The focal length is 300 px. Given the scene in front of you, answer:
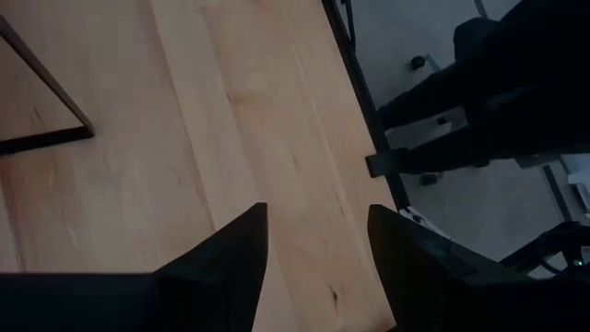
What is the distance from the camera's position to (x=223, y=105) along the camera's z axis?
0.967 feet

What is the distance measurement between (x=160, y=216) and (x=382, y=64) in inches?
53.64

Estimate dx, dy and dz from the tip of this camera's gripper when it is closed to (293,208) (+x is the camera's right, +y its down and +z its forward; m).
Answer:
(-0.014, 0.020, 0.187)

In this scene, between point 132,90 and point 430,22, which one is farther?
point 430,22

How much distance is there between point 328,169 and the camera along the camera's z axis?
0.321 metres

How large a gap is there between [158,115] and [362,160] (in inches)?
8.52

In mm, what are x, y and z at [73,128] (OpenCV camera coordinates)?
(-184, -33, 242)

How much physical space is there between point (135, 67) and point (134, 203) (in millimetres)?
125

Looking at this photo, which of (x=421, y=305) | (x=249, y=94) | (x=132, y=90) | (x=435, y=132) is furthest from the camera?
(x=435, y=132)

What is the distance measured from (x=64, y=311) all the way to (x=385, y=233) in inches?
3.09

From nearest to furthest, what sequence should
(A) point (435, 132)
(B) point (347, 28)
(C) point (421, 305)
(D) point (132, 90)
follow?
(C) point (421, 305)
(D) point (132, 90)
(B) point (347, 28)
(A) point (435, 132)

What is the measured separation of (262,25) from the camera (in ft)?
1.087

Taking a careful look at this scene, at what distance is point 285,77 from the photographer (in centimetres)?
32.8

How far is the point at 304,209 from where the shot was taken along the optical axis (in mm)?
300

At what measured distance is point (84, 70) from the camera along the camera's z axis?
256mm

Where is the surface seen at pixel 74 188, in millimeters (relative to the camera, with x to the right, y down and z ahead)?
(-176, 15, 234)

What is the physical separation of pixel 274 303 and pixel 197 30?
0.276m

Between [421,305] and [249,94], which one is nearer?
[421,305]

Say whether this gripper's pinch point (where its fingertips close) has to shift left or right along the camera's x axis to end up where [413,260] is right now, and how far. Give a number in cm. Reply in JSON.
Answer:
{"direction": "right", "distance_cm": 1.9}

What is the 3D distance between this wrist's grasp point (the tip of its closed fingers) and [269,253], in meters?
0.182

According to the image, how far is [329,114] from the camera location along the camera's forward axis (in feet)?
1.110

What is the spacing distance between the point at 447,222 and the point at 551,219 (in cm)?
79.7

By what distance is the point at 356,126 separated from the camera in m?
0.348

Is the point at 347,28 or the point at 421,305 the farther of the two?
the point at 347,28

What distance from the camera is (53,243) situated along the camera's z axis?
22.1 cm

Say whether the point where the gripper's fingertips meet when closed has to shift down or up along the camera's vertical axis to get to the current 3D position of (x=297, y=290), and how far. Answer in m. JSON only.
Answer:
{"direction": "down", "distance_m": 0.094}

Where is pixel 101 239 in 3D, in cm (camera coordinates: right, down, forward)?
(-15.4, 5.5, 23.3)
